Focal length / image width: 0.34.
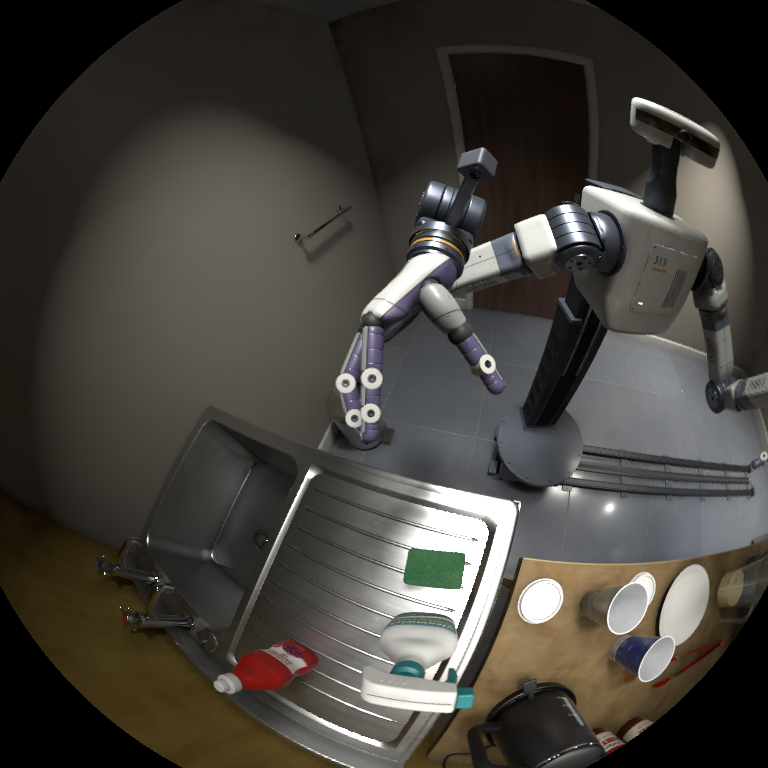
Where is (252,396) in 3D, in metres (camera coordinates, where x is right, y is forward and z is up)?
(-0.531, 0.965, -0.051)

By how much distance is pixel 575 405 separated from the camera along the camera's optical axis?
1.36 meters

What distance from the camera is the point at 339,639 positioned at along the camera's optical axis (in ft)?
0.98

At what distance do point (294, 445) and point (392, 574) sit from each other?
0.35m

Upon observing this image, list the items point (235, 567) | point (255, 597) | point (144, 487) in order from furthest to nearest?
point (235, 567) → point (144, 487) → point (255, 597)

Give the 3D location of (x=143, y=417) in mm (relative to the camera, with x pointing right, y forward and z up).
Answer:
(-711, 537, -99)

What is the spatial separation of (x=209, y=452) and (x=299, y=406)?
591mm

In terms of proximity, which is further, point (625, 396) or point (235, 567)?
point (625, 396)

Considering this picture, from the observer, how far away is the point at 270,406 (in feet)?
3.51

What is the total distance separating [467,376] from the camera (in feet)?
5.52

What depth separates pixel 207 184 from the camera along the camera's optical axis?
1.763ft

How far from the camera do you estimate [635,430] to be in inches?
44.13

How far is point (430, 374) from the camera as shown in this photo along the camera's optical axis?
175.6cm

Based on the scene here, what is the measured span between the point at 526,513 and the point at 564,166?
199.9cm

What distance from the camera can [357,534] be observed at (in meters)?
0.43

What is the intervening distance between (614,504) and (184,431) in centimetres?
201.9

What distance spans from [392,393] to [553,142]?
196.0 centimetres

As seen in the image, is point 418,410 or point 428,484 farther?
point 418,410

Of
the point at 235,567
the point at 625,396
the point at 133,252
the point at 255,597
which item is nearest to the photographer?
the point at 255,597

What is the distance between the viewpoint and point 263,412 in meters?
1.03

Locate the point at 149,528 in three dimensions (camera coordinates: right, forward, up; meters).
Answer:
(-0.704, 0.470, -0.434)

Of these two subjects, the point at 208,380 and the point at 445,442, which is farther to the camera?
the point at 445,442

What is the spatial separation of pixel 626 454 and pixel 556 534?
0.66 metres
